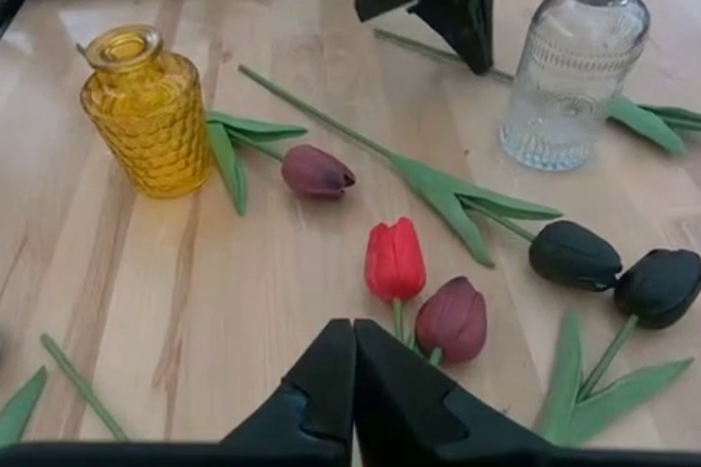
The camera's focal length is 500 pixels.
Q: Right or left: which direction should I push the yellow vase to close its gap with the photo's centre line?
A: Right.
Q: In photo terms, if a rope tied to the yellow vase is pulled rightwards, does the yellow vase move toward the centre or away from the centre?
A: Toward the centre.
